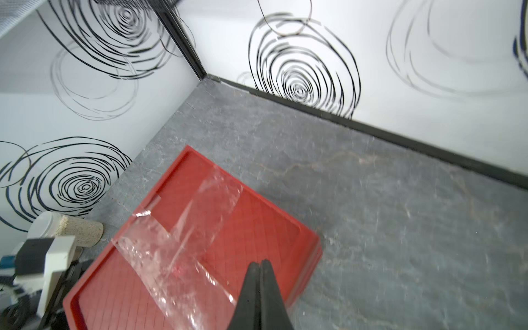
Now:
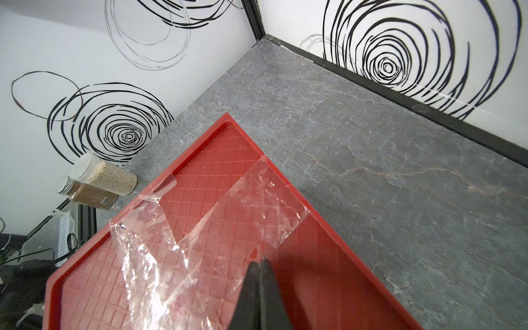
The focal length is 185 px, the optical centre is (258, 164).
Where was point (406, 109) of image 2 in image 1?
[317, 117]
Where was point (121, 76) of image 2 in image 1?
[71, 130]
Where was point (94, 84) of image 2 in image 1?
[43, 143]
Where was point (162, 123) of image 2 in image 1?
[121, 167]
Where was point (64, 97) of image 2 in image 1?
[9, 162]
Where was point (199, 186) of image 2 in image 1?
[177, 195]
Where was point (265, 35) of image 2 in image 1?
[206, 75]
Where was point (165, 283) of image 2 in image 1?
[166, 257]
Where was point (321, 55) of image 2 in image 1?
[254, 87]
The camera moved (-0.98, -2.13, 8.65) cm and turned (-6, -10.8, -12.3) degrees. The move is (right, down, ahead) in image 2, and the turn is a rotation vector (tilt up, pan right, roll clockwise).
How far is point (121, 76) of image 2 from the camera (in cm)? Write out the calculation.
Same point in image 1: (71, 130)
Lens distortion: small, but non-square pixels can throw off triangulation
Depth by eye ≈ 50.8 cm
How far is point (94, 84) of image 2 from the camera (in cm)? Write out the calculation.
Same point in image 1: (43, 143)
Lens distortion: small, but non-square pixels can throw off triangulation
Depth by eye ≈ 48.8 cm
